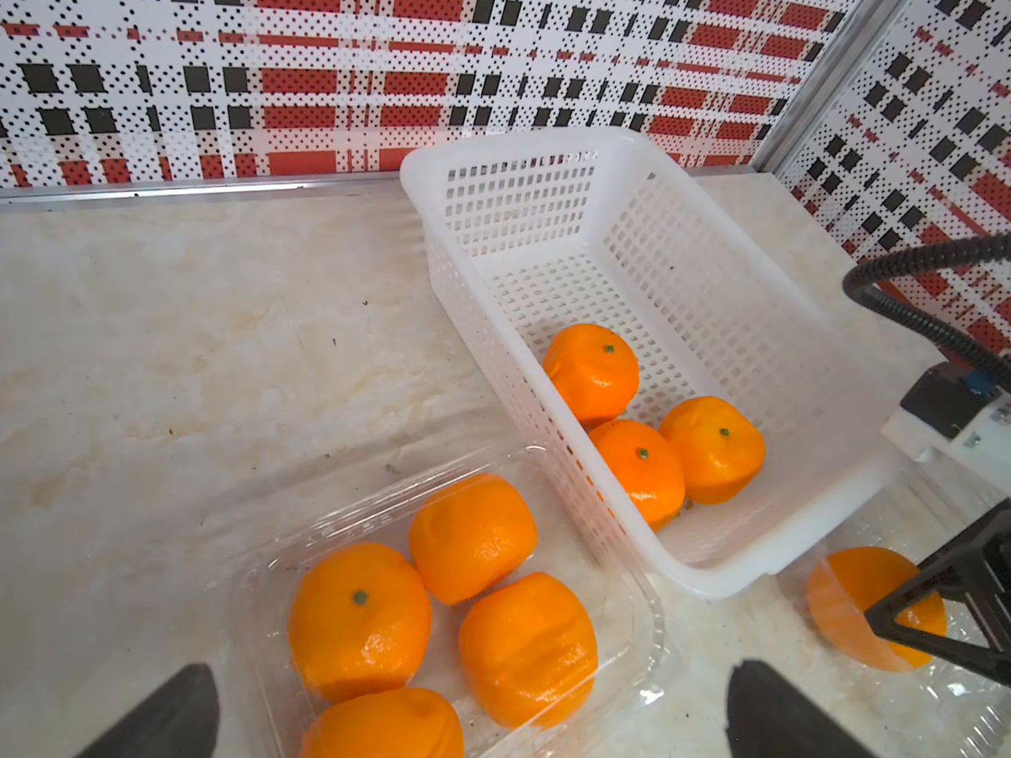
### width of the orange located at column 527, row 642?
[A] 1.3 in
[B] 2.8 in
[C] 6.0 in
[B] 2.8 in

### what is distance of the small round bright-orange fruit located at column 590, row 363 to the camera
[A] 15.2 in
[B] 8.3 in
[A] 15.2 in

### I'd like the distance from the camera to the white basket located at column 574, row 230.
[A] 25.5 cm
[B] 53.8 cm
[B] 53.8 cm

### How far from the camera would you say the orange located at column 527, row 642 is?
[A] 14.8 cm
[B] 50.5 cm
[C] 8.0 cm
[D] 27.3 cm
[D] 27.3 cm

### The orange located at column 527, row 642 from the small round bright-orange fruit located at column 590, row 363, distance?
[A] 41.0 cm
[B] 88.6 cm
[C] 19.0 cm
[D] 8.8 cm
[C] 19.0 cm

